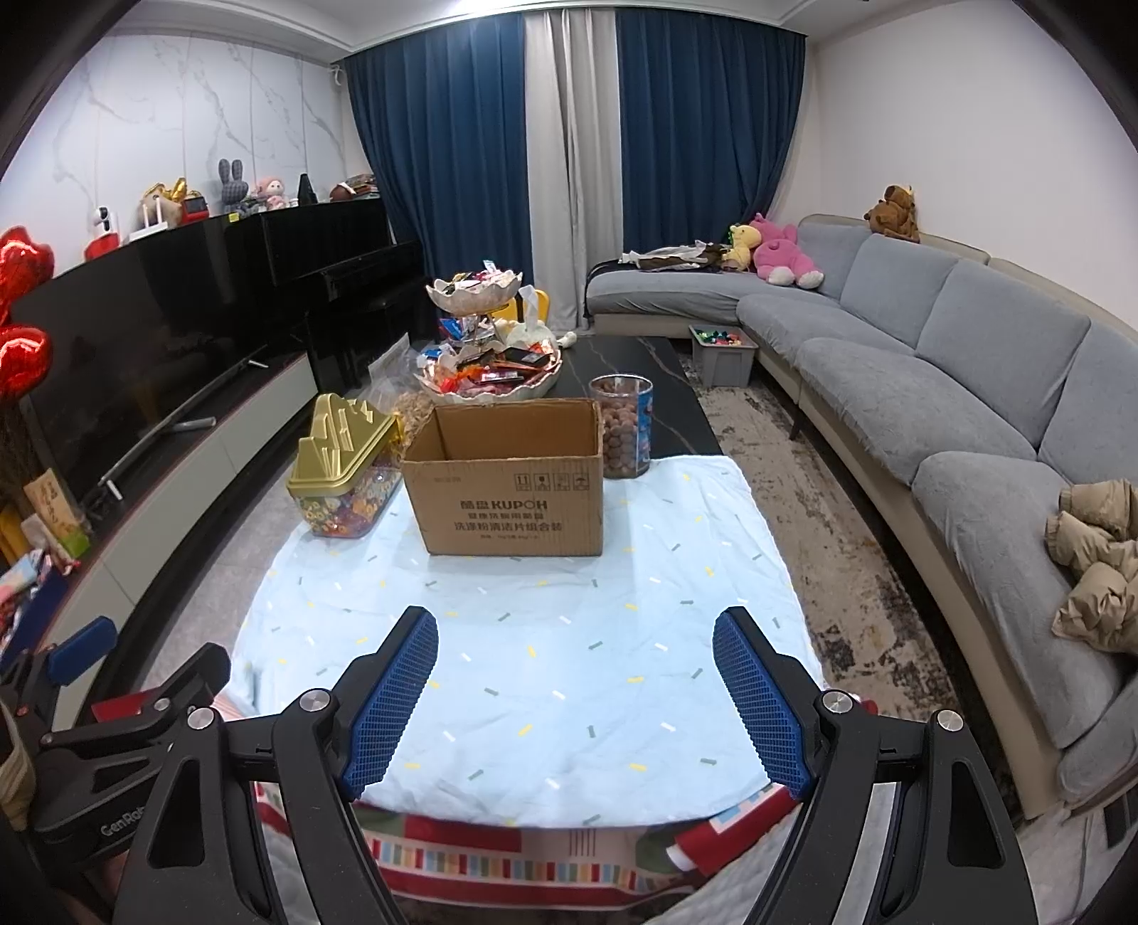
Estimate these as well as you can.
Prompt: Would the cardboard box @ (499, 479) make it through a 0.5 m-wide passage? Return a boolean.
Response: True

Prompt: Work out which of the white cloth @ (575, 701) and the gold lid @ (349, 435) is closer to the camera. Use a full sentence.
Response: Of the white cloth @ (575, 701) and the gold lid @ (349, 435), the camera is closer to the white cloth.

